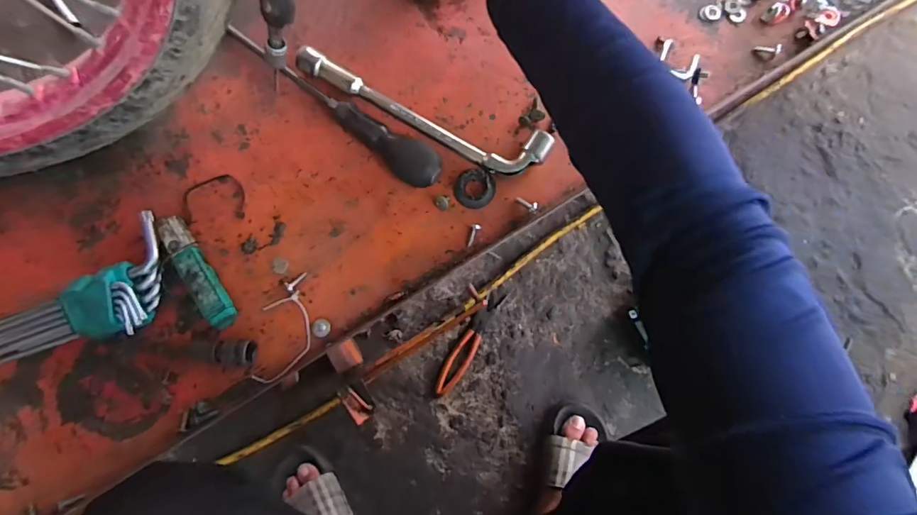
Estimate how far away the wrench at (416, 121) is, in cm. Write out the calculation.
Edge pixels: (297, 66), (547, 156)
Real span across the line of sight: about 23.3 cm
Span in the image = sqrt((547 - 297)^2 + (156 - 66)^2) = 266 px
Focal length: about 460 px
Distance = focal length * real span / span in the image = 460 * 23.3 / 266 = 40.3 cm
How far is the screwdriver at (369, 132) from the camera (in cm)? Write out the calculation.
Edge pixels: (226, 32), (440, 162)
Real span across the line of sight: about 22.1 cm
Span in the image = sqrt((440 - 226)^2 + (162 - 32)^2) = 250 px
Distance = focal length * real span / span in the image = 460 * 22.1 / 250 = 40.7 cm
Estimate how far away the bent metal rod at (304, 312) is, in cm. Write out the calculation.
Edge pixels: (295, 278), (277, 382)
Real span across the line of sight: about 8.9 cm
Span in the image = sqrt((295 - 277)^2 + (382 - 278)^2) = 106 px
Distance = focal length * real span / span in the image = 460 * 8.9 / 106 = 38.6 cm
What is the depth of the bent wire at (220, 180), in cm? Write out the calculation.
Edge pixels: (181, 199), (246, 199)
Real span across the line of sight: about 5.7 cm
Span in the image = 246 - 181 = 65 px
Distance = focal length * real span / span in the image = 460 * 5.7 / 65 = 40.3 cm
